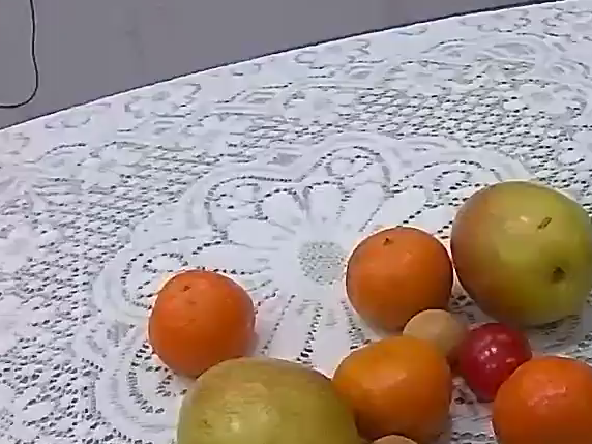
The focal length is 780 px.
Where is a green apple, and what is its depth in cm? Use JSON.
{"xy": [524, 245], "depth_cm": 30.6}
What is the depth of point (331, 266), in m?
0.382
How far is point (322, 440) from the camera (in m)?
0.239
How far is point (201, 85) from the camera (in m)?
0.574
